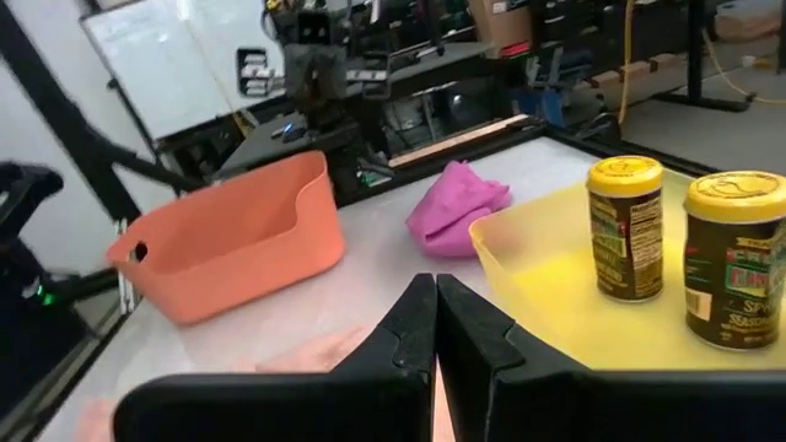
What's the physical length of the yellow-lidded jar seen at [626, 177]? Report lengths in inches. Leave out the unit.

4.5

